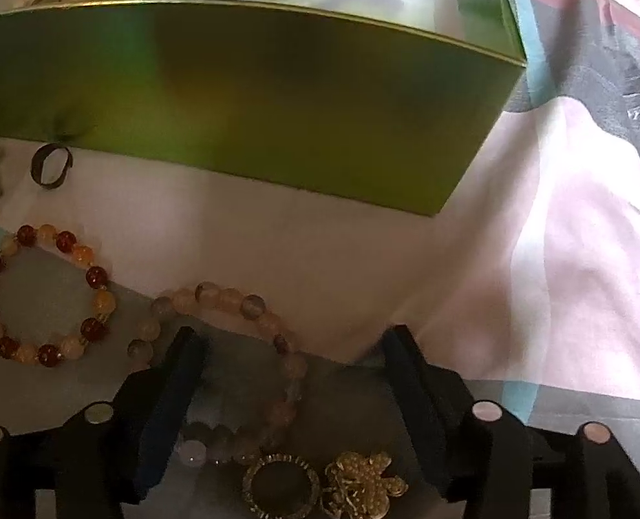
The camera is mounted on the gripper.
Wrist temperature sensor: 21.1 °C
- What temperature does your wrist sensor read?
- Your wrist sensor reads 21.1 °C.
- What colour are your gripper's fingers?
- Your gripper's fingers are black.
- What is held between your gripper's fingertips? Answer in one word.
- Nothing
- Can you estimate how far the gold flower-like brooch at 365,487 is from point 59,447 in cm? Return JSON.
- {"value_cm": 7.8}
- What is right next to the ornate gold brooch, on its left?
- A ring-shaped piece
